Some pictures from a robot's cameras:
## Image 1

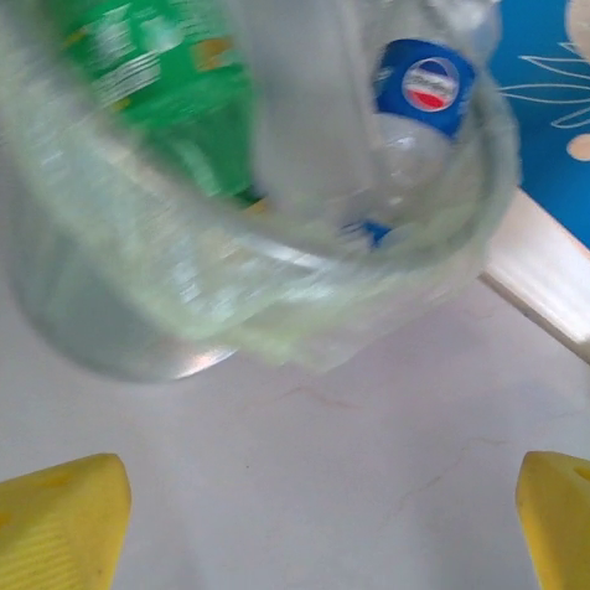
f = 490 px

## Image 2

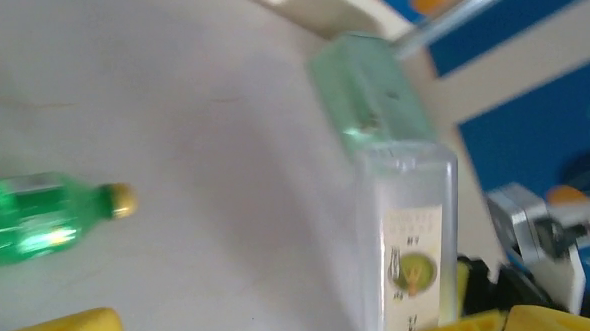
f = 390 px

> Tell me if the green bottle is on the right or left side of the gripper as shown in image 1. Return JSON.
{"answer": "left"}
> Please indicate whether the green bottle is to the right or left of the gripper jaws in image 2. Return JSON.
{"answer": "left"}
